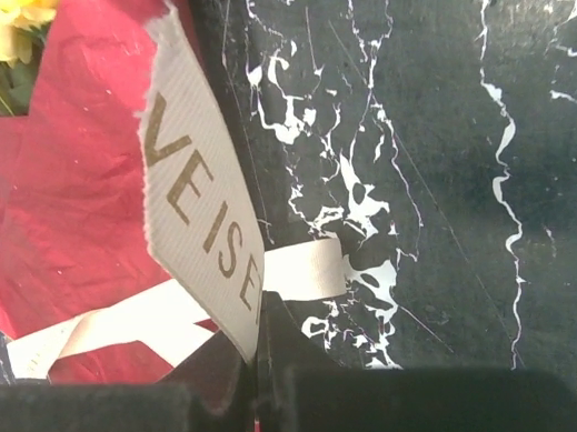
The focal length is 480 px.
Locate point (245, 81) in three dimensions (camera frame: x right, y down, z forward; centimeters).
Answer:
(-2.1, -6.5, 23.5)

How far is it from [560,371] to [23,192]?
0.977ft

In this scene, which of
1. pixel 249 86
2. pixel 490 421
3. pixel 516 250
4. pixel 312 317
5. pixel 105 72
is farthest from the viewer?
pixel 312 317

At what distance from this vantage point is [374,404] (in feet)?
0.106

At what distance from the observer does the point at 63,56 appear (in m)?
0.215

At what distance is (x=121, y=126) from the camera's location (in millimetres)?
228

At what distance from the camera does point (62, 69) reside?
0.219 m

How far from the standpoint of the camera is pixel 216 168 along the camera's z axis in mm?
89

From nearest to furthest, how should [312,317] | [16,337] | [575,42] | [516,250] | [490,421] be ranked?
1. [490,421]
2. [575,42]
3. [516,250]
4. [312,317]
5. [16,337]

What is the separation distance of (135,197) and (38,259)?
11.6 centimetres

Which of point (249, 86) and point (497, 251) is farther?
point (249, 86)

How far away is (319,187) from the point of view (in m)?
0.232

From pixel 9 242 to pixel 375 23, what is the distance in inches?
10.95

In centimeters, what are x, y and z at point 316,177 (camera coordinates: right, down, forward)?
(1.3, -1.8, 23.1)

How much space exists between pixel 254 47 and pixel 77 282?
19.4cm

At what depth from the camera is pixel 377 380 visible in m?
0.034

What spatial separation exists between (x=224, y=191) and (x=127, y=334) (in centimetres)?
24.8

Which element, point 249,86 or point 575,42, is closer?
point 575,42

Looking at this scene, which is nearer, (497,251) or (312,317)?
(497,251)

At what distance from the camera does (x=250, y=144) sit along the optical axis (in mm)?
245

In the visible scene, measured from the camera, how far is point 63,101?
9.06 inches

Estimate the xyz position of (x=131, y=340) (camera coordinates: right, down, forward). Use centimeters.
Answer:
(-10.3, 8.1, 30.7)

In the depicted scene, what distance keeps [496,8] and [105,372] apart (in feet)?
1.039
